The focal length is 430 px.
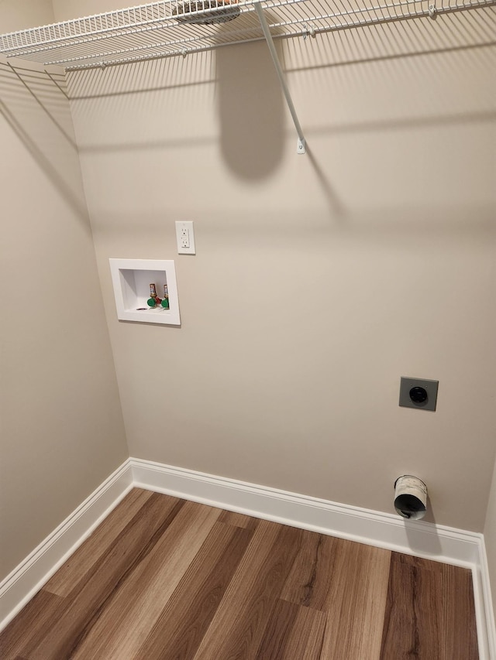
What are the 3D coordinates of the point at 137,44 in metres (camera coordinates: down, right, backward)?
(-0.87, -0.34, -1.32)

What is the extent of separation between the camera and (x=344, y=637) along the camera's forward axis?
136 cm

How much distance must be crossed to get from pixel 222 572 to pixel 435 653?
72 cm

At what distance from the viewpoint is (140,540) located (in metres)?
1.75

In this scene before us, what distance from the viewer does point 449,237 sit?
1.25 meters

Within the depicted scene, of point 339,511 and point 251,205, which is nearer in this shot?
point 251,205

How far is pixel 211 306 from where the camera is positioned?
1618mm

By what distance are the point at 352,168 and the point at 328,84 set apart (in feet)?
0.79

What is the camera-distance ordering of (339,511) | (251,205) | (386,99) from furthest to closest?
(339,511) > (251,205) > (386,99)

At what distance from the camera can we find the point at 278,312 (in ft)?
5.01

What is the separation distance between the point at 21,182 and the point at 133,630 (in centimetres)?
150

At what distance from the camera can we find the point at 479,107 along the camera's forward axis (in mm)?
1132

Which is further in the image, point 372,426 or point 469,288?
point 372,426

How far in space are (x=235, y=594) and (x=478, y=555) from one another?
0.86m

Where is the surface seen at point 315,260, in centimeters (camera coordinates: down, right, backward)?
(-23, 22, -142)

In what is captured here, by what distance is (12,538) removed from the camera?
4.84 ft

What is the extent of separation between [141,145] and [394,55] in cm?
84

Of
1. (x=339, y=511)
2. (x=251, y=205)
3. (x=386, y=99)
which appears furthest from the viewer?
(x=339, y=511)

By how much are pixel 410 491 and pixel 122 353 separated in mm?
1239

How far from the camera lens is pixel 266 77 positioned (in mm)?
1307

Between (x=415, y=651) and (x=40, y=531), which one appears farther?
(x=40, y=531)

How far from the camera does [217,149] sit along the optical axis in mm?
1425

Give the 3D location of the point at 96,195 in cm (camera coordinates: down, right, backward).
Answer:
(-51, -57, -165)
